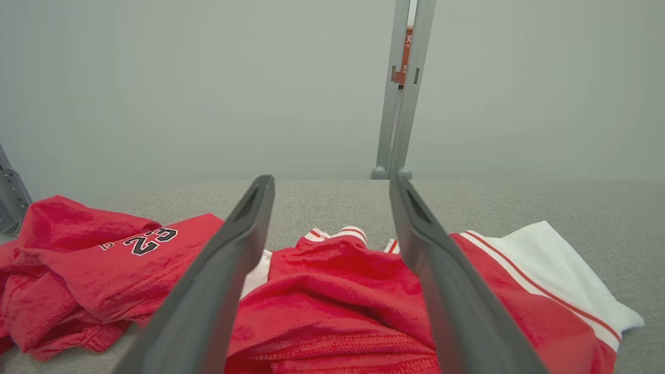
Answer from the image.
**Question:** The grey metal post at [402, 113] — depth (cm)? Just the number.
**Answer:** 70.5

**Question:** Am I right that the point at [80, 188] is closer to the camera than the point at [437, 19], or not? (Y/N)
**Answer:** N

**Question:** Compute the depth of the point at [313, 10] in camera coordinates. Use cm. Just the number.
**Answer:** 57.7

**Question:** From the camera's point of view, which is nearer: the point at [390, 58] or the point at [365, 258]?
**Answer:** point at [365, 258]

**Question:** Is the point at [453, 275] in front of the point at [195, 129], as seen from the camera? (Y/N)
**Answer:** Y

**Question:** How far is it from the grey metal post at [402, 113] over to the point at [195, 129] (cm)? Just the number.
**Answer:** 51.2

**Question:** If you measured straight from the point at [365, 258] to the point at [313, 10] with a ruler, what would you get (cm)? Just the number.
**Answer:** 54.2

